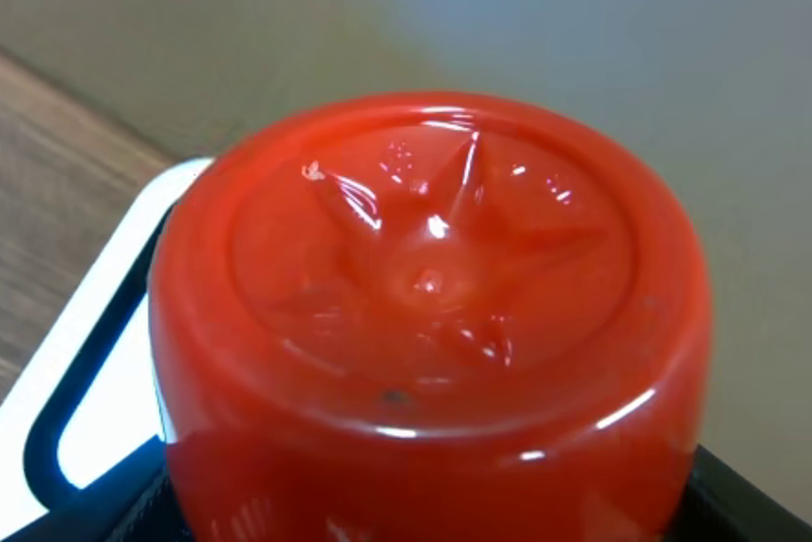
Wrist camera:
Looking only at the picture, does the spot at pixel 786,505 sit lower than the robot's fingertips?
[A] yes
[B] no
A
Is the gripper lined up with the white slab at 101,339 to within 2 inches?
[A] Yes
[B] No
B
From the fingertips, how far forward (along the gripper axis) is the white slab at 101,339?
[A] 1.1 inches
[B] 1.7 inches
B
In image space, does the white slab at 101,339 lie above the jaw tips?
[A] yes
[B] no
A
